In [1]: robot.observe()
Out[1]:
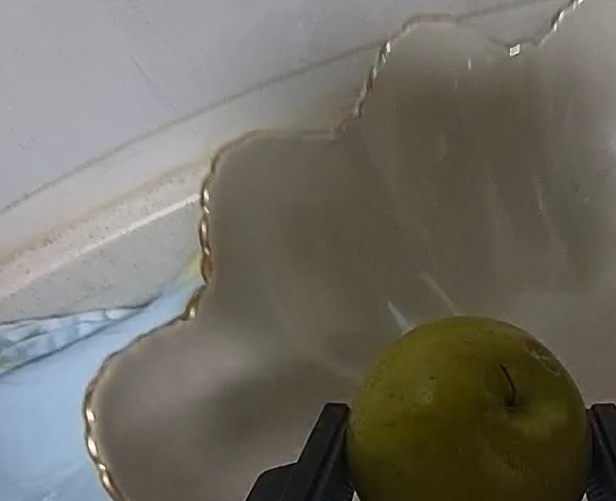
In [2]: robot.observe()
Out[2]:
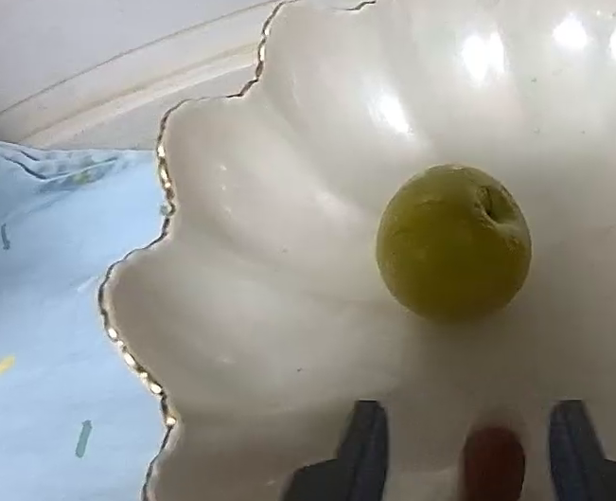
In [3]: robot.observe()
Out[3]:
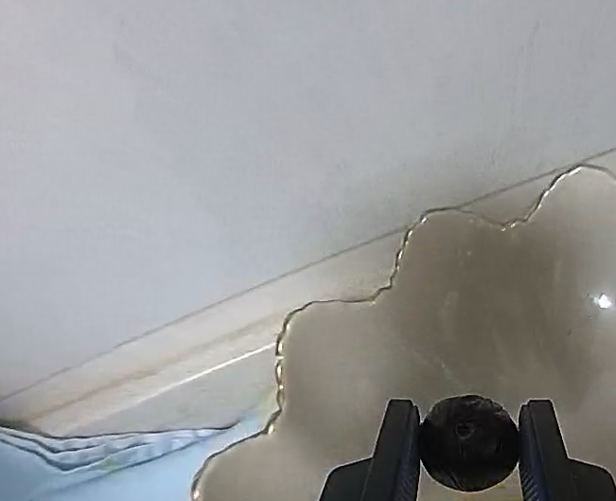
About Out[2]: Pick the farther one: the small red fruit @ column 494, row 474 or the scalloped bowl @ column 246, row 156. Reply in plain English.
Of the small red fruit @ column 494, row 474 and the scalloped bowl @ column 246, row 156, the one farther from the camera is the scalloped bowl.
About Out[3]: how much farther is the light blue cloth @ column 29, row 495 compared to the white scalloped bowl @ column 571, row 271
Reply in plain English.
The difference in camera distance, the light blue cloth @ column 29, row 495 minus the white scalloped bowl @ column 571, row 271, is 4.3 centimetres.
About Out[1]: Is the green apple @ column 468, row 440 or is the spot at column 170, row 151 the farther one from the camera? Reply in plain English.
Of the green apple @ column 468, row 440 and the spot at column 170, row 151, the more remote from the camera is the spot at column 170, row 151.
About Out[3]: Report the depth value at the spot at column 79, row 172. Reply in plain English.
In camera coordinates, the spot at column 79, row 172 has a depth of 18.5 centimetres.
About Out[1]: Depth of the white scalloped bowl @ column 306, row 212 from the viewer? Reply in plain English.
The photo places the white scalloped bowl @ column 306, row 212 at a depth of 14.9 centimetres.
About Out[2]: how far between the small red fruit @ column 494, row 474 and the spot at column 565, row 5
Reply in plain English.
From the small red fruit @ column 494, row 474 to the spot at column 565, row 5 it is 18.8 centimetres.
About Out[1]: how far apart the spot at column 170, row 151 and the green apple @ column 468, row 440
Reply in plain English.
A straight line from the spot at column 170, row 151 to the green apple @ column 468, row 440 would be 13.3 centimetres long.
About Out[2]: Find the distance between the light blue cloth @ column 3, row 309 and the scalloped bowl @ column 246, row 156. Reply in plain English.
The straight-line distance between the light blue cloth @ column 3, row 309 and the scalloped bowl @ column 246, row 156 is 15.1 centimetres.
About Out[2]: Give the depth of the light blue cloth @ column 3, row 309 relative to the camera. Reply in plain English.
The distance from the camera to the light blue cloth @ column 3, row 309 is 25.5 centimetres.
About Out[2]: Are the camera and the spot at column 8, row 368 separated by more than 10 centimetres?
Yes
